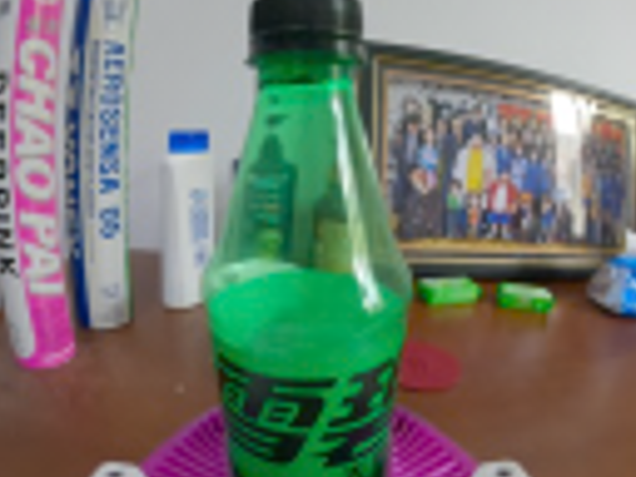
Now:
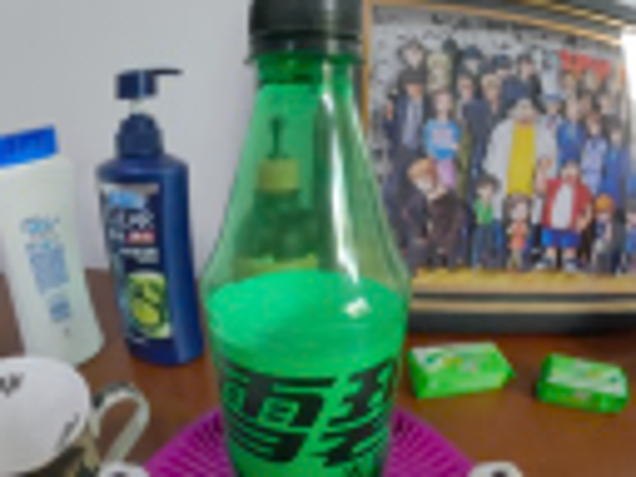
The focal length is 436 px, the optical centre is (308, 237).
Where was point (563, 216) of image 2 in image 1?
[501, 204]
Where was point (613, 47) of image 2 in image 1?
[532, 100]
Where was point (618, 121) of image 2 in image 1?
[535, 147]
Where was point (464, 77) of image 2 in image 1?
[441, 119]
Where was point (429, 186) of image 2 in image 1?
[422, 185]
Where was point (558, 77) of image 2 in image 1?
[497, 119]
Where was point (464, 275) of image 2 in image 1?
[442, 242]
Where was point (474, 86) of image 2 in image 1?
[447, 126]
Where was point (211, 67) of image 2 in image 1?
hidden
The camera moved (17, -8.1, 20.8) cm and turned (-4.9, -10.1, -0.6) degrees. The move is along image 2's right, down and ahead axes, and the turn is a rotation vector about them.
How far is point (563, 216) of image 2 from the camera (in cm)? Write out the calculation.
Same point in image 1: (501, 204)
Lens distortion: too large to triangulate
Depth ≈ 37.6 cm
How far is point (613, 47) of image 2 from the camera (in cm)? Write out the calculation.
Same point in image 1: (532, 100)
Lens distortion: too large to triangulate
Depth ≈ 33.5 cm
